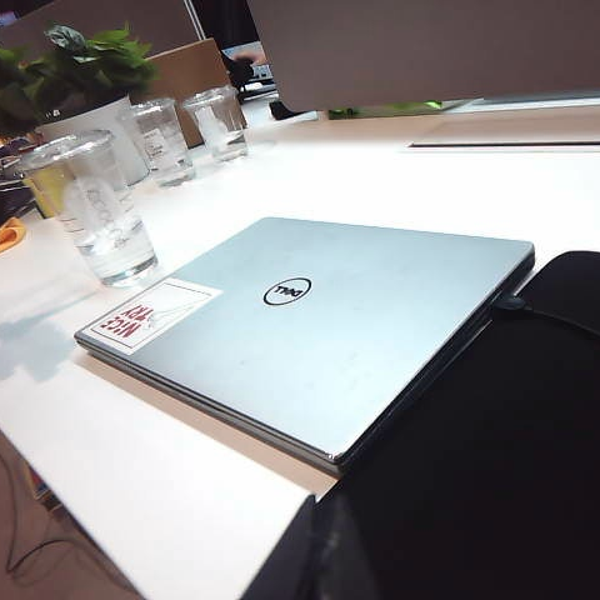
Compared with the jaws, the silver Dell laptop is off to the left.
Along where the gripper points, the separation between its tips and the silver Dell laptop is 262 mm.
